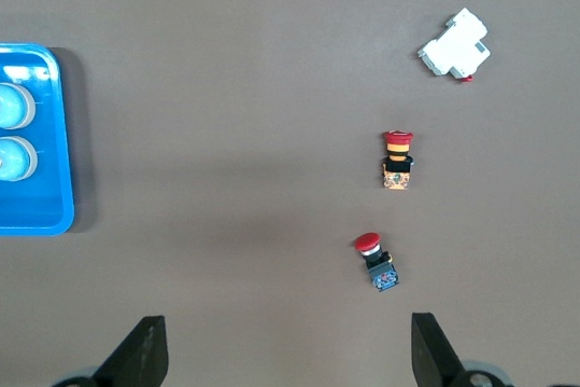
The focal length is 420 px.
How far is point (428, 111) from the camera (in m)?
0.577
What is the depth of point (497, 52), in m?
0.561
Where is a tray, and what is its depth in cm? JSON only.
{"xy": [36, 206], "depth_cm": 60.8}
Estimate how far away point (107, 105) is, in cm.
58.3
